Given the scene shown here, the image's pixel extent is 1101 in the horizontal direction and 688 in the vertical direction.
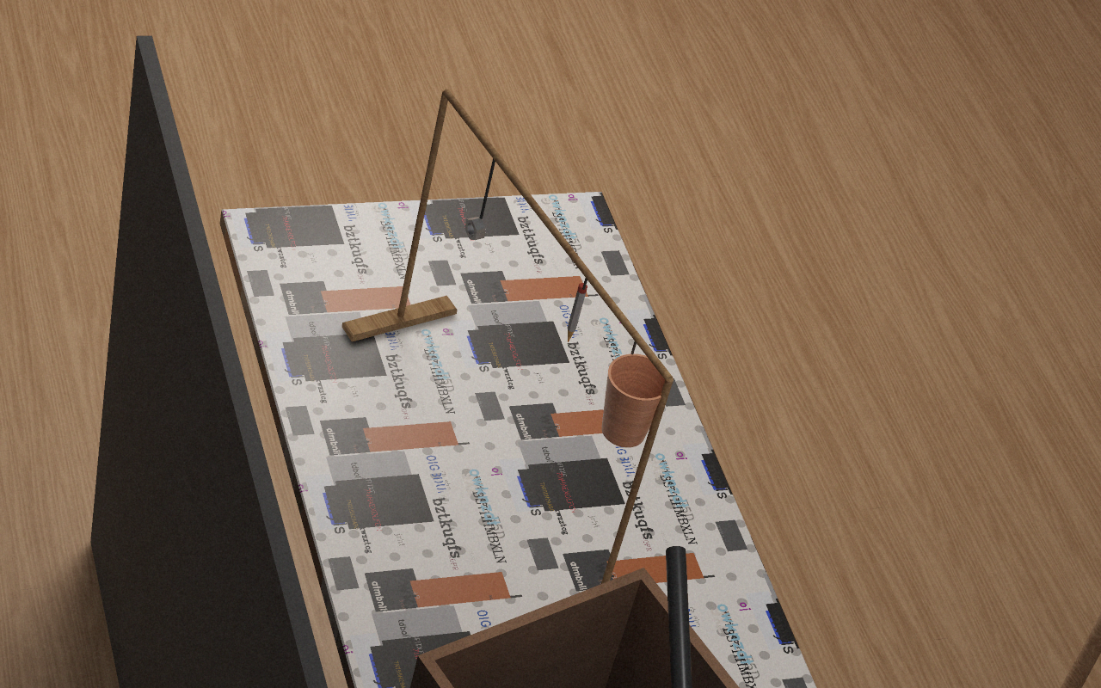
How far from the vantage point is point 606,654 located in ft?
9.30

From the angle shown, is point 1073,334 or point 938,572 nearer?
point 938,572

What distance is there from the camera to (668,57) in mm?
5022

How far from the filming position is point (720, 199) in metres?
4.73

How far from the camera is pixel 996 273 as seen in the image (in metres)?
4.72

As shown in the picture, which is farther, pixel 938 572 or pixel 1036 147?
pixel 1036 147

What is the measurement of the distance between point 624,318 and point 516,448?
436 millimetres

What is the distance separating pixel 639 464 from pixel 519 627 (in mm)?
268

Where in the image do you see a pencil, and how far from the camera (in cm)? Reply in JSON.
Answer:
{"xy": [576, 310], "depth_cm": 287.7}

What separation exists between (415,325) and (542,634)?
702mm

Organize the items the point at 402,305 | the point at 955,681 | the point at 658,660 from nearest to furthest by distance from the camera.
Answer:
the point at 658,660, the point at 402,305, the point at 955,681

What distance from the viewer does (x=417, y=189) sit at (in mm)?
4578

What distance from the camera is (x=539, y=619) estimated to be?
8.812 ft

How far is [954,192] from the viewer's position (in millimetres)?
4881

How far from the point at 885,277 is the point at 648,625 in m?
2.01

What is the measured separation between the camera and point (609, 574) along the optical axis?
9.711 feet

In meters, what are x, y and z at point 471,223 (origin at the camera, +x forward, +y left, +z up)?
(3.024, 0.097, 0.149)

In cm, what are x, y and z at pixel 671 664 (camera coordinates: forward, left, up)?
(258.7, -12.7, -33.7)
